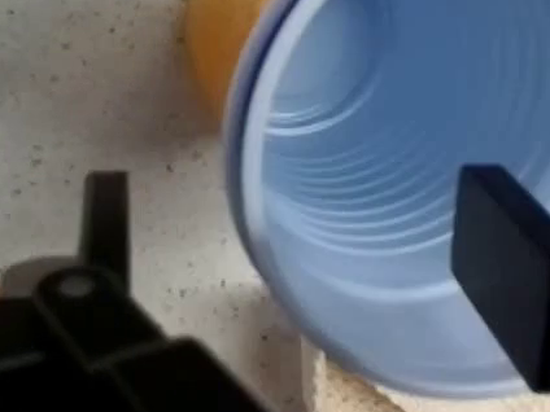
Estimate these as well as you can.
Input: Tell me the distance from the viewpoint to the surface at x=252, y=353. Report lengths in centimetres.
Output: About 32.6 centimetres.
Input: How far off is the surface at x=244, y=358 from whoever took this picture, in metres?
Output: About 0.326 metres.
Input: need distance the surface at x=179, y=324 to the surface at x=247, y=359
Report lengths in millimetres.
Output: About 28 millimetres.
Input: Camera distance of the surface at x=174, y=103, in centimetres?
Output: About 28.5 centimetres.
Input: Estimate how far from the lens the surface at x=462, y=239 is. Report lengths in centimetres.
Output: About 17.2 centimetres.
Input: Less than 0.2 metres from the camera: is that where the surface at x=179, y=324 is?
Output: No.
